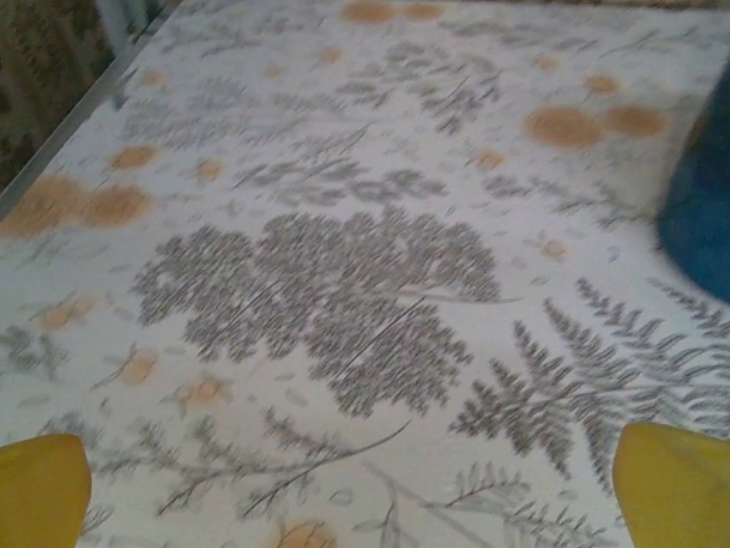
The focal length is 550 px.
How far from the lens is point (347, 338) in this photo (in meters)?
0.22

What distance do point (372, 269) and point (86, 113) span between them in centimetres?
21.3

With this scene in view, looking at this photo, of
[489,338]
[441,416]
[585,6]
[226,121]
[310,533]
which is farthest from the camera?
[585,6]

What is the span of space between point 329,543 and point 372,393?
5.3 centimetres

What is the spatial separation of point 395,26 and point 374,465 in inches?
12.35

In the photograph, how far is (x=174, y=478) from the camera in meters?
0.18

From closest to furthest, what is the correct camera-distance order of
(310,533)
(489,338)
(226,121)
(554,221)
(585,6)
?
(310,533) → (489,338) → (554,221) → (226,121) → (585,6)

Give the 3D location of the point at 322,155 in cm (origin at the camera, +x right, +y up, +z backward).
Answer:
(-2.3, 6.3, -29.1)

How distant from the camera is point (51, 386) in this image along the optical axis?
0.20 m

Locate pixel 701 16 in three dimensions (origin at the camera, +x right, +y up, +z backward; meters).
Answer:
(0.236, 0.181, -0.387)

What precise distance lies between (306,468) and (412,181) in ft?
0.50

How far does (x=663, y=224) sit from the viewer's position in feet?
0.80

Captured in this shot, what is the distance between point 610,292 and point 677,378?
0.04m

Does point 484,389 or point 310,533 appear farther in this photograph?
point 484,389

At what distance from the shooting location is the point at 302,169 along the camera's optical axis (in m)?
0.28

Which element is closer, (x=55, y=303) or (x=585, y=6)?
(x=55, y=303)

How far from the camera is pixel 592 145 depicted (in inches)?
11.60

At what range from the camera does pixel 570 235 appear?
0.828ft

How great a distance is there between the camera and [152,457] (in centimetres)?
18.7

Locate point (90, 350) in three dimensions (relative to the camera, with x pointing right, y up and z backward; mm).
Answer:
(-109, -30, -214)

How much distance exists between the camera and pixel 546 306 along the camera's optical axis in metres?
0.23

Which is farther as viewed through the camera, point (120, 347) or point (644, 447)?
point (120, 347)

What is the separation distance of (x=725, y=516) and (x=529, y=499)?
11.6cm
